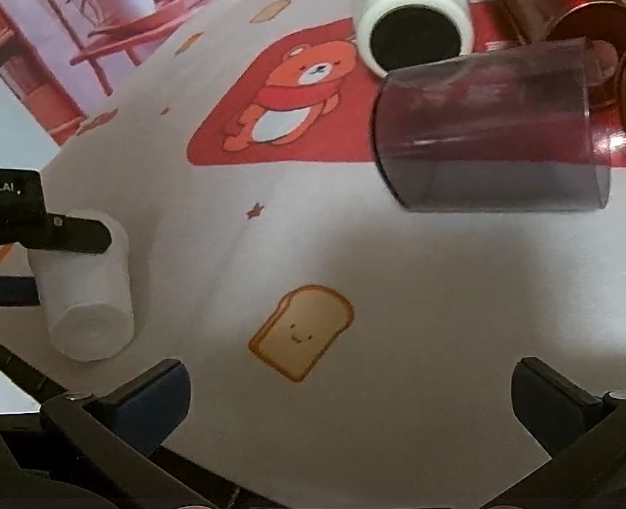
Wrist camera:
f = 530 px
(1) If you measured from the camera, would pixel (443, 33) or pixel (99, 443) be closer?
Solution: Pixel (99, 443).
(2) If you measured from the camera, would pixel (199, 431) or pixel (362, 431) be closer?
Solution: Pixel (362, 431).
(3) If you measured from the camera, would pixel (310, 87) or pixel (443, 286) be closer?
Solution: Pixel (443, 286).
(4) In this picture, how far from the camera is pixel (240, 51) in centimeters?
Solution: Approx. 49.0 centimeters.
(5) Can you estimate how far pixel (443, 286) is from pixel (362, 431) in centimeters?
Solution: Approx. 6.9 centimeters.
